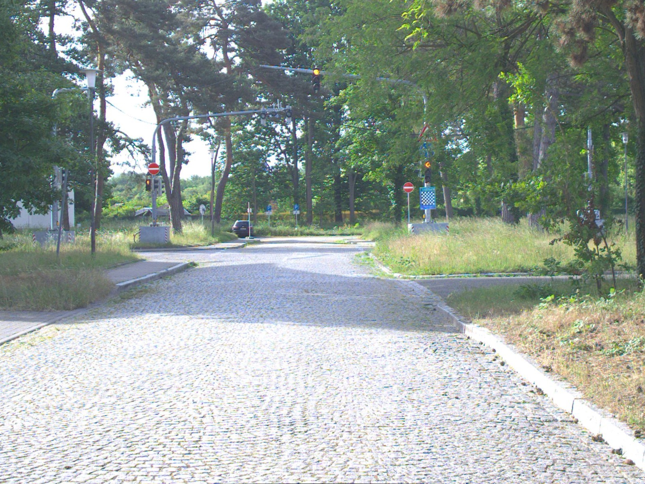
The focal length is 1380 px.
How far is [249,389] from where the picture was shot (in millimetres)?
12204

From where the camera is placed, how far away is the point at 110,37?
226ft

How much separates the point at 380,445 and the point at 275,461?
0.93 meters

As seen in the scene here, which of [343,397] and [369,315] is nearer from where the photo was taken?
[343,397]

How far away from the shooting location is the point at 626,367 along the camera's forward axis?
12059mm

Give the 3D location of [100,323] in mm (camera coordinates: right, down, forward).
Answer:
(-3445, 1249, 21407)

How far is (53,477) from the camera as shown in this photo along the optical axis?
8.27 metres

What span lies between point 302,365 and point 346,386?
1.93 metres

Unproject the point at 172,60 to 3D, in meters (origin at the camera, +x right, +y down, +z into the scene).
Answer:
(-7.94, -9.53, 73.09)

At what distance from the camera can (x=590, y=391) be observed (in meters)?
11.2

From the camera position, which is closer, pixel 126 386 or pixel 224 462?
pixel 224 462

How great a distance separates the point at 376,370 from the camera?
1397 cm

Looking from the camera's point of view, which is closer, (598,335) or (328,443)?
(328,443)

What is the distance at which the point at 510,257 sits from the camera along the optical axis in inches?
1363

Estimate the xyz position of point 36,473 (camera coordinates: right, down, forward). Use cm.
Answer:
(-172, 138, 831)

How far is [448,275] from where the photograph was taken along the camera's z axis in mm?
33957

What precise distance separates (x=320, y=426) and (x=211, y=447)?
1150 mm

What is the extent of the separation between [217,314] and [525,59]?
6.40 metres

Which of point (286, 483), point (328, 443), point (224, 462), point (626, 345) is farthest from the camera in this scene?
point (626, 345)

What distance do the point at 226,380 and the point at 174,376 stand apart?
655 mm

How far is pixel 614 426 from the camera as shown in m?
9.65

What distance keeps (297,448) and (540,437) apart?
75.0 inches

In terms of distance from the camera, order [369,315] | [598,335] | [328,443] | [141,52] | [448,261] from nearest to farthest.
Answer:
[328,443] < [598,335] < [369,315] < [448,261] < [141,52]
